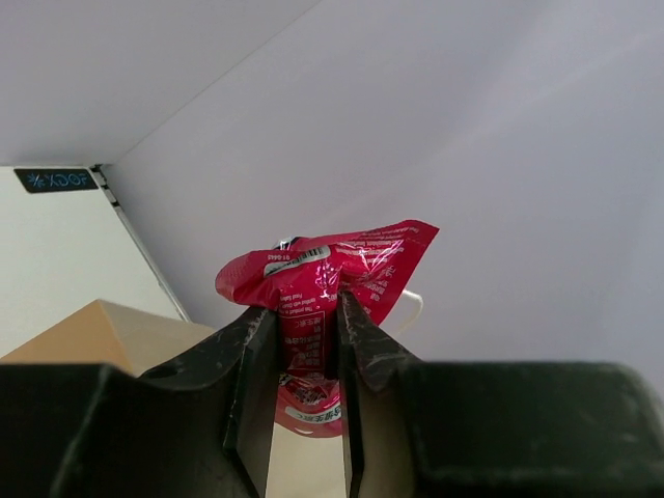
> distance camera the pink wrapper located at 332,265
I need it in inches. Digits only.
5.1
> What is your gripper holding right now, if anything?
It is holding a shiny pinkish-red packet with printed text on it.
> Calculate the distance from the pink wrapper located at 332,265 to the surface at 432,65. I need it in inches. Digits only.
18.3
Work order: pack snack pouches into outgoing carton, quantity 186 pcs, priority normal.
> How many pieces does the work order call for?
The work order calls for 186 pcs.
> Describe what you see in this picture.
Two dark gripper fingers are closed around a shiny pinkish-red printed packet, with a tan box-like object and plain pale surfaces behind it.
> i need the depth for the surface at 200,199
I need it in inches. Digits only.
24.0
